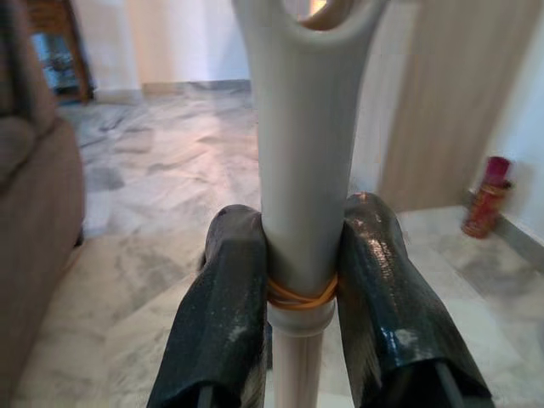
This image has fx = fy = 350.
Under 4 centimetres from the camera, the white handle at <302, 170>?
no
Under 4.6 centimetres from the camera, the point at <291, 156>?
no
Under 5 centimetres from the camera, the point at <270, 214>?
no
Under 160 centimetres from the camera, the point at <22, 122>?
yes
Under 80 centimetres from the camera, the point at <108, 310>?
no
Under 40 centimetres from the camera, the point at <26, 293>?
no
